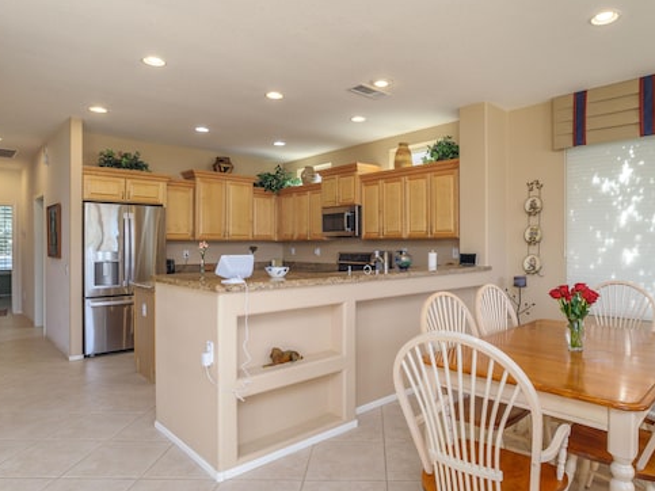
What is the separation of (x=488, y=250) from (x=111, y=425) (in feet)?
11.5

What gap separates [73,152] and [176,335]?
128 inches

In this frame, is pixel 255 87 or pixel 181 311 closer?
pixel 181 311

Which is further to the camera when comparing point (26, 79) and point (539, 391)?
point (26, 79)

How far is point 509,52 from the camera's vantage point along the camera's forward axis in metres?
3.12

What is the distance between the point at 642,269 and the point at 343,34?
10.3 ft

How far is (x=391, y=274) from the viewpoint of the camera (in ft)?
11.1

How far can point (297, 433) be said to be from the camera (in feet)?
9.60

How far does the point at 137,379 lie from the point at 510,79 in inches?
173

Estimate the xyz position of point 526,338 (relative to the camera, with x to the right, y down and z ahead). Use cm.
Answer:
(114, 53, 246)

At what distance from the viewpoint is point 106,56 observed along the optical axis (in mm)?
3300

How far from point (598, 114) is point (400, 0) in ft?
7.87

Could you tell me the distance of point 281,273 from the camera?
290 centimetres

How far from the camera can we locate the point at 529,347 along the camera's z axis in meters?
2.24

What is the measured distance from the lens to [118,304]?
5383mm

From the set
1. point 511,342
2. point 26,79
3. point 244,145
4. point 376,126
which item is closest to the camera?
point 511,342

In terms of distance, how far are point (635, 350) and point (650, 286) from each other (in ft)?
6.19

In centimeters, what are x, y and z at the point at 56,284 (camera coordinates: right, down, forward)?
(-340, 48, 576)

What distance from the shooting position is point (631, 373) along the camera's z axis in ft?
5.83

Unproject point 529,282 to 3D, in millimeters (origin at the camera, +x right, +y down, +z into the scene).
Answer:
(2045, 376, 4349)

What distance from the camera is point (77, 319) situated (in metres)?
5.14

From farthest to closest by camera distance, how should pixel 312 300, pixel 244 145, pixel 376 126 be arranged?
pixel 244 145
pixel 376 126
pixel 312 300
